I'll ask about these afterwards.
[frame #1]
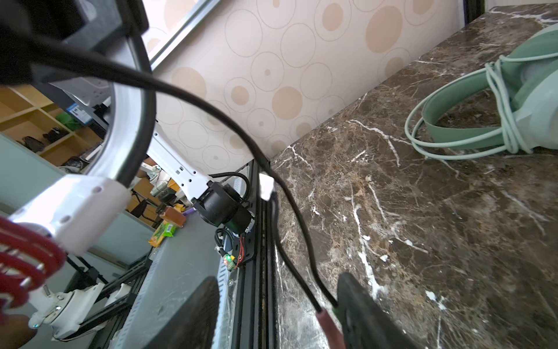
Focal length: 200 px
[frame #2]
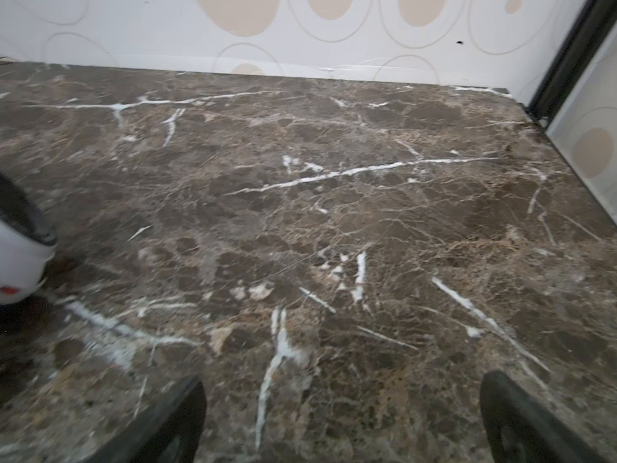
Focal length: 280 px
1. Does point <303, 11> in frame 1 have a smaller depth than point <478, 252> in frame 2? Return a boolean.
False
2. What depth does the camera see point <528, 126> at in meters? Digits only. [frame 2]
0.315
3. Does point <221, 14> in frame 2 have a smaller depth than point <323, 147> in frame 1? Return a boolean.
True
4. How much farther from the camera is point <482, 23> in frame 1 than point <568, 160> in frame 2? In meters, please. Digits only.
0.134
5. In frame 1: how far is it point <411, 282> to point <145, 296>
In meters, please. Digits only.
0.713
